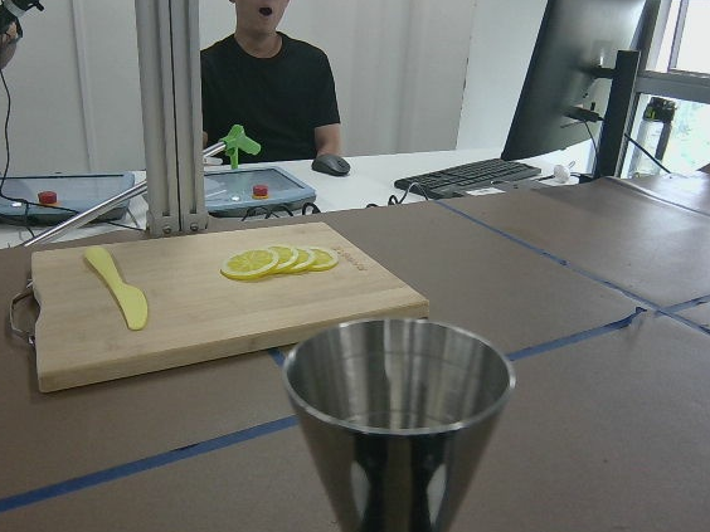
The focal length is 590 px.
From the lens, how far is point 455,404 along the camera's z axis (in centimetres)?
14.8

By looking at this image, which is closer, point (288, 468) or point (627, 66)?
point (288, 468)

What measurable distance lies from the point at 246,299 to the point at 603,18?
0.961 meters

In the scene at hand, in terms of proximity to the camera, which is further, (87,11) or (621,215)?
(87,11)

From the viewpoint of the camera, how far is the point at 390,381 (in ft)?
0.511

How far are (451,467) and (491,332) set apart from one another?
437 mm

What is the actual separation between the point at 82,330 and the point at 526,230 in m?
0.583

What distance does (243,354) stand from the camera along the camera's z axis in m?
0.476

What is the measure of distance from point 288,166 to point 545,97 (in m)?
0.665

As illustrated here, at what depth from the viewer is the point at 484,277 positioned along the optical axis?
656 millimetres

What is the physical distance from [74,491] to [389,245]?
0.468m

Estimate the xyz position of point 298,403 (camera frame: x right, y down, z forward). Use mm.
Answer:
(-12, 28, 121)

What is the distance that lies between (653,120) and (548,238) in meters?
0.760

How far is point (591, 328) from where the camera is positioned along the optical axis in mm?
559

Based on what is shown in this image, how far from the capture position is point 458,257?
0.706 metres

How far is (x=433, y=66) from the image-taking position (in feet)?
8.245

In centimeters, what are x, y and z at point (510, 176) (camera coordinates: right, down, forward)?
(38.0, -21.9, 143.4)

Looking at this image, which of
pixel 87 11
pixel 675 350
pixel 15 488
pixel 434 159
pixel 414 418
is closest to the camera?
pixel 414 418

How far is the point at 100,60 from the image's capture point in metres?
2.298

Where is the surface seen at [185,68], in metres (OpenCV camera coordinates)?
(-0.184, -0.215, 0.632)

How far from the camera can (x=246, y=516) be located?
0.326 meters

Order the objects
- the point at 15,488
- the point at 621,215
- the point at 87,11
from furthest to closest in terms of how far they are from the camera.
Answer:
the point at 87,11, the point at 621,215, the point at 15,488

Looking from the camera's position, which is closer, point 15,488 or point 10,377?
point 15,488
